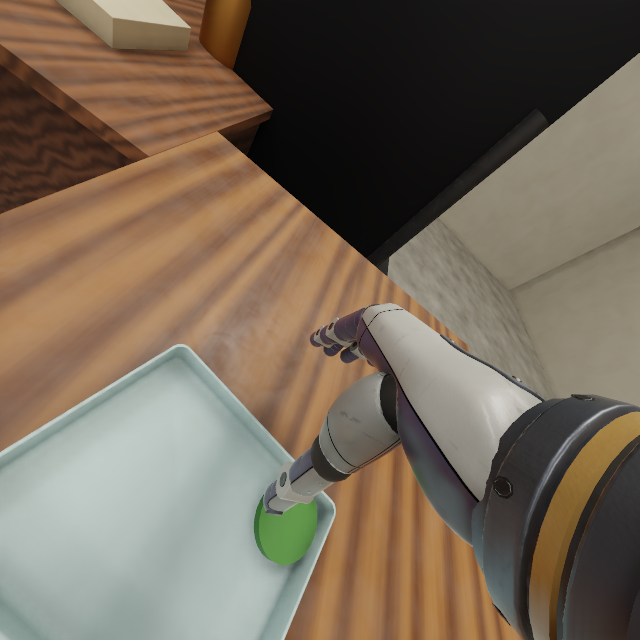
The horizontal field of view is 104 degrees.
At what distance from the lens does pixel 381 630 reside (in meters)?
0.24

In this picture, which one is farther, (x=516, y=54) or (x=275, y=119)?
(x=275, y=119)

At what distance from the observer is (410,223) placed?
1.13m

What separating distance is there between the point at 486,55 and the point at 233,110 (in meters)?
0.80

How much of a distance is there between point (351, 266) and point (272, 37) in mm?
927

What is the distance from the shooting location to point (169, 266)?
289 mm

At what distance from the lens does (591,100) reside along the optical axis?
3217mm

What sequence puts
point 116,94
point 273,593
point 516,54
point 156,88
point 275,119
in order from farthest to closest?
1. point 275,119
2. point 516,54
3. point 156,88
4. point 116,94
5. point 273,593

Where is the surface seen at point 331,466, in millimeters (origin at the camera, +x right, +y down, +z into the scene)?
(5, 64, 109)

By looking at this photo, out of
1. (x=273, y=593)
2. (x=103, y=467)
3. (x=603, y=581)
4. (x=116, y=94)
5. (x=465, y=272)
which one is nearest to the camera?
(x=603, y=581)

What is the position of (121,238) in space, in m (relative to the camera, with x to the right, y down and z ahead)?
(-0.216, -0.089, 0.272)

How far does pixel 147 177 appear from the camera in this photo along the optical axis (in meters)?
0.33

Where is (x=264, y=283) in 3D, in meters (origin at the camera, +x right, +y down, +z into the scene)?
(-0.081, -0.053, 0.362)

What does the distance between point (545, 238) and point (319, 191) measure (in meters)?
5.29

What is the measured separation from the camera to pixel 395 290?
0.59 metres

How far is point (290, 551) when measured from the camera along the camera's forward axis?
0.705 ft

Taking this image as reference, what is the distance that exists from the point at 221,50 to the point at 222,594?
1.37 m

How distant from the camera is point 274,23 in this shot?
32.23 inches

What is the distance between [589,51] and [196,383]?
51.17 inches

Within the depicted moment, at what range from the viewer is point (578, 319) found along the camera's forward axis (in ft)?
13.33

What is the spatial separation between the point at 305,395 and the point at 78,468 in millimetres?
207

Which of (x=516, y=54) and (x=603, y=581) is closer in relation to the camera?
(x=603, y=581)

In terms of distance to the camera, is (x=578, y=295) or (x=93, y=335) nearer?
(x=93, y=335)
